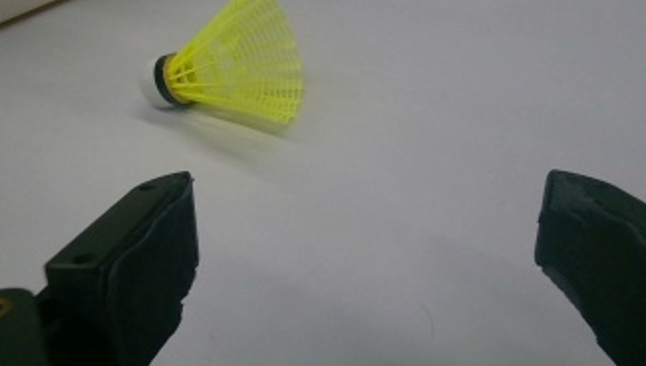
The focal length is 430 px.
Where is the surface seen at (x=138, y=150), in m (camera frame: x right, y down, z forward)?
(-0.089, -0.016, 0.210)

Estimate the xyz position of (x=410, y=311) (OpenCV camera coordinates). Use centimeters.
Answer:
(2.8, 4.1, 14.0)

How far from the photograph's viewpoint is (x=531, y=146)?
0.192m

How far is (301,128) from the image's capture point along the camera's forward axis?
21.2 centimetres

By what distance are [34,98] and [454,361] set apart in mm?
261

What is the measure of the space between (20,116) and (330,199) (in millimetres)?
186

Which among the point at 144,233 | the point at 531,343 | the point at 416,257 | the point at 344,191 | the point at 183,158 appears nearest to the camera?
the point at 144,233

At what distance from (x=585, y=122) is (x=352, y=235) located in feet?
0.424

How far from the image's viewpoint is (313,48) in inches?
10.63

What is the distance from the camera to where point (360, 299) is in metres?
0.145

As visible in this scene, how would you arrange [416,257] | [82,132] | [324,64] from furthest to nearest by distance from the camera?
[324,64]
[82,132]
[416,257]

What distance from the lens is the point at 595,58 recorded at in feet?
0.789

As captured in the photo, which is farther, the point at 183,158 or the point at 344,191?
the point at 183,158

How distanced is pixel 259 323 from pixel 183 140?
0.109 metres

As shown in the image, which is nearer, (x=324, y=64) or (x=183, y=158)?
(x=183, y=158)

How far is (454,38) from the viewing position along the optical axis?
267mm

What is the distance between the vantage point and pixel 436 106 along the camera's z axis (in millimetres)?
218

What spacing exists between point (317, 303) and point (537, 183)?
0.103 metres

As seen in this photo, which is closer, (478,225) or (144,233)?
(144,233)

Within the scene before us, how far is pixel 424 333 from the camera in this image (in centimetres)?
13.5

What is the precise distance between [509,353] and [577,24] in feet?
0.771

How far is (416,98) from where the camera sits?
22.4cm

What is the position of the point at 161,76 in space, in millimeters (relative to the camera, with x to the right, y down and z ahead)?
(-79, -53, 212)
